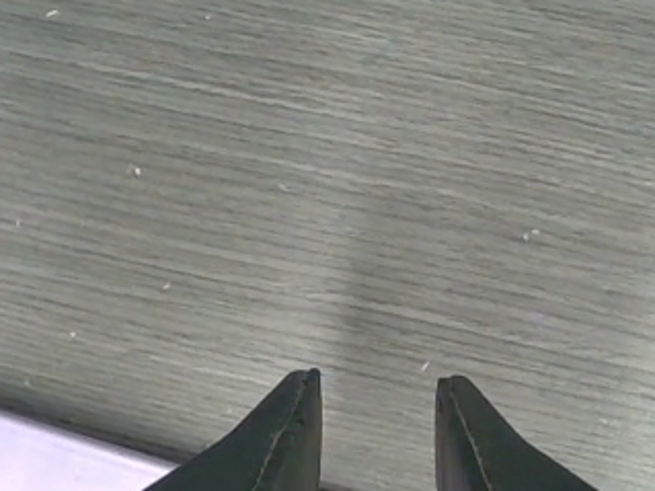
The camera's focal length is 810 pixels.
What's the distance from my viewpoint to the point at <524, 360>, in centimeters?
22.5 cm.
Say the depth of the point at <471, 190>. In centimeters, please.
22.9 cm, roughly.
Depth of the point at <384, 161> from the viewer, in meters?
Somewhere near 0.233 m.
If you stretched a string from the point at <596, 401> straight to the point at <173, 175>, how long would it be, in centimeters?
Approximately 13.9 cm.
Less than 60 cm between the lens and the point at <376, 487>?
yes
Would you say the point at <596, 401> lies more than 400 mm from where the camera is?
no
